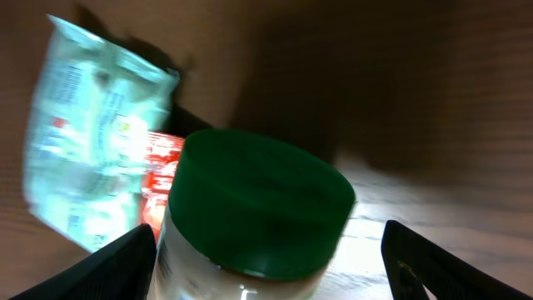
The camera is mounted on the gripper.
In order to align with the green-lidded jar, should the arm translate left or right? Answer in JSON. -> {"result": "left"}
The gripper needs to line up with the packet at pixel (102, 92); what side-to-side move does that take? In centimeters, please. Answer in JSON. Use signs: + is right. -> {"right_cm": -8.1}
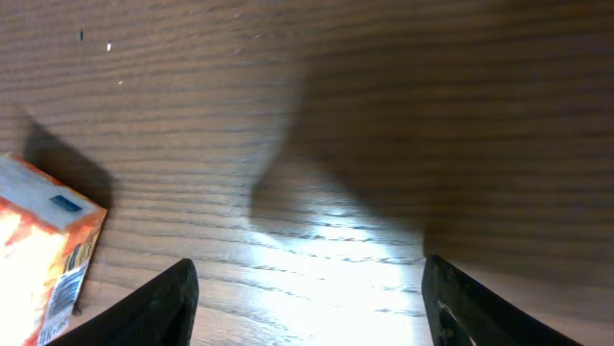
In order to align with the orange box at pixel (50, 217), should the arm translate left or right? Answer in JSON. -> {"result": "left"}
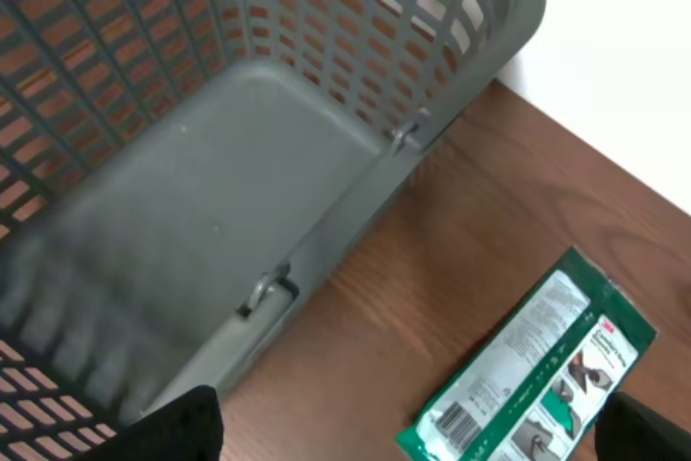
In order to align with the teal packet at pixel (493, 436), should the arm translate left or right? Answer in JSON. -> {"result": "right"}
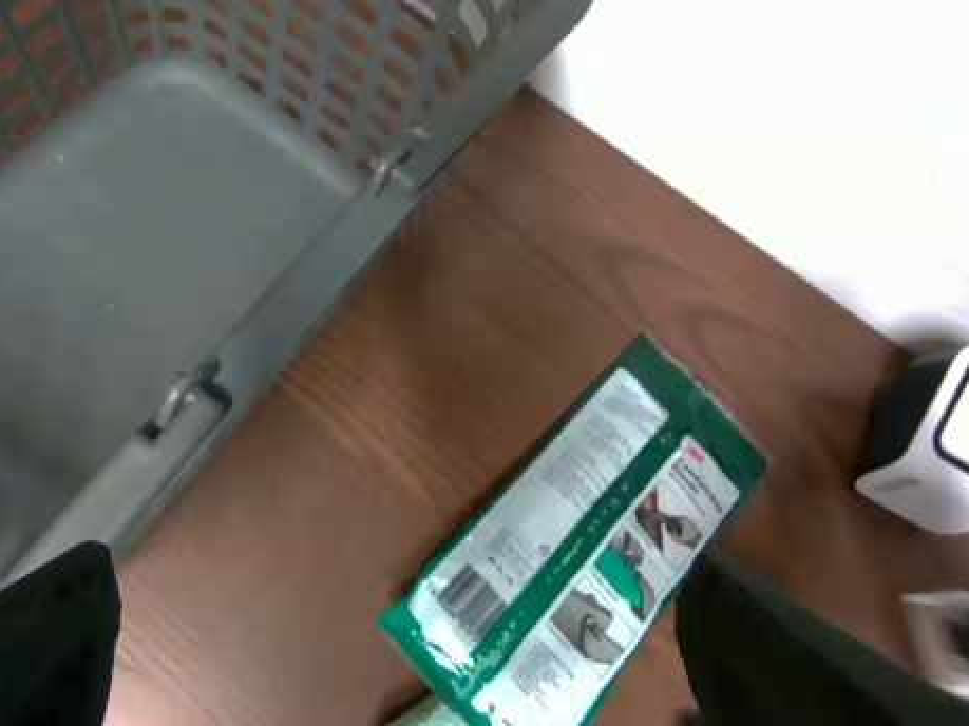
In order to align with the teal packet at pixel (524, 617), should the arm translate left or right? Answer in JSON. -> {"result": "right"}
